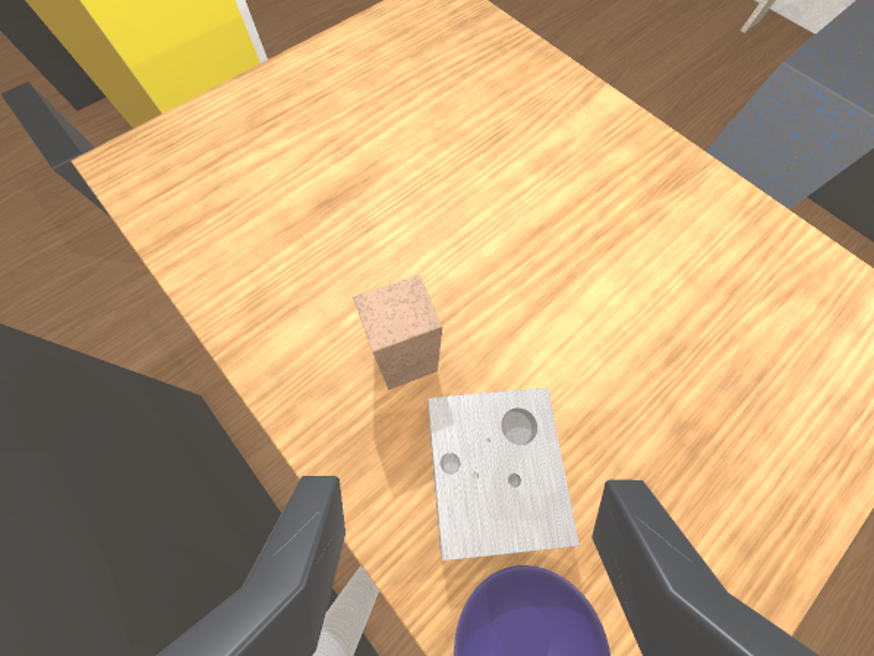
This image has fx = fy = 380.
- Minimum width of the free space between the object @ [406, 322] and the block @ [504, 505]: 4.0 cm
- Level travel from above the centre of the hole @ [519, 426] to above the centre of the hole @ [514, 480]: 5.8 cm
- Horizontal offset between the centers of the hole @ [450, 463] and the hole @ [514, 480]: 7.2 cm
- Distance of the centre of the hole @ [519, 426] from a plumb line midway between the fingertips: 11.3 cm
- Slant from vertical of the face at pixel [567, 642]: 59 deg
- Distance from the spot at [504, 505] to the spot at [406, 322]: 22.1 cm
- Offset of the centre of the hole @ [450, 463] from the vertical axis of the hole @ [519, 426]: 8.9 cm
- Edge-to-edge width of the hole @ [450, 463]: 2.2 cm
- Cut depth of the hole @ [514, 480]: 1.0 cm
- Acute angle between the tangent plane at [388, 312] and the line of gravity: 90 deg
